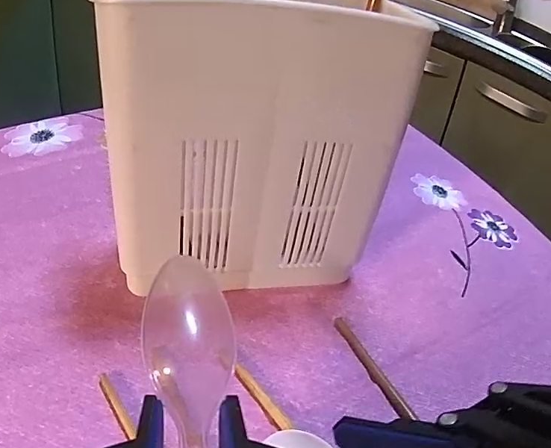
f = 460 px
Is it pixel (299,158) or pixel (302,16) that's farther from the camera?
pixel (299,158)

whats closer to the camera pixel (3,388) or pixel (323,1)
pixel (3,388)

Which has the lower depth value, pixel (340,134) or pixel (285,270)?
pixel (340,134)

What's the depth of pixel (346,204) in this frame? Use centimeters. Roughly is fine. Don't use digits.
twenty-three centimetres

